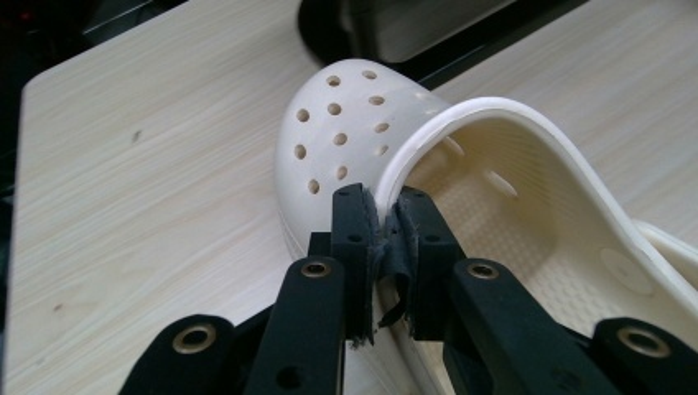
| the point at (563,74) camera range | 0.249 metres |
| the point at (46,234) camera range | 0.268 metres |
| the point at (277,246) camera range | 0.219 metres |
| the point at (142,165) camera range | 0.289 metres |
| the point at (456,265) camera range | 0.074 metres |
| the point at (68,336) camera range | 0.215 metres |
